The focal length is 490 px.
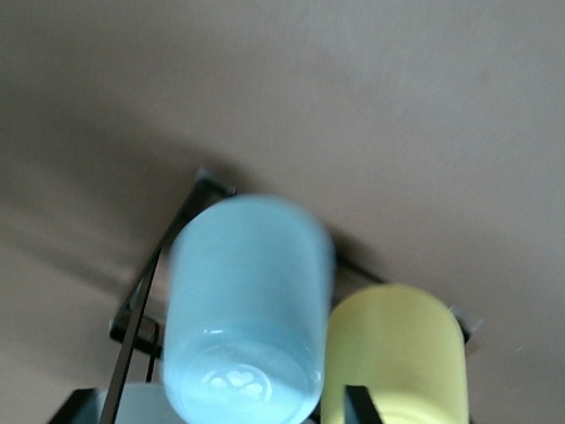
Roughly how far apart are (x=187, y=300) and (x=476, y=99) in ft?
0.718

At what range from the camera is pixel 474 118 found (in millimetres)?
309

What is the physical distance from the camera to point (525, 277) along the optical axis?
35.9 cm

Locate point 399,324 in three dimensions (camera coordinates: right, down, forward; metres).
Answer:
(0.059, 0.057, 0.251)

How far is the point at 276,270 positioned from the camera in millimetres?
195

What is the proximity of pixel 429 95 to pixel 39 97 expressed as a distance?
0.231 m

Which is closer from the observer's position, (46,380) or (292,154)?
(292,154)

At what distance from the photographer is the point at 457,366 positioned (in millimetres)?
248

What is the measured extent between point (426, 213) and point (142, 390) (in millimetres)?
210

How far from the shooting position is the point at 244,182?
0.307 m

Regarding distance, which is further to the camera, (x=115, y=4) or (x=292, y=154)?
(x=292, y=154)

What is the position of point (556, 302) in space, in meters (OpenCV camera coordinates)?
(0.204, 0.068, 0.372)

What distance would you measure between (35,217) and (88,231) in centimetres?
3.4

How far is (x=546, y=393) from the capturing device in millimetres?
406

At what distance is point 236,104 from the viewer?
28.8 cm

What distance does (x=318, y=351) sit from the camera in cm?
18.5

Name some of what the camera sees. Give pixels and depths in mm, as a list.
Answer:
- yellow cup (400, 376): 222 mm
- blue cup (243, 314): 176 mm

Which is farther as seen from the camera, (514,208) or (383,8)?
(514,208)
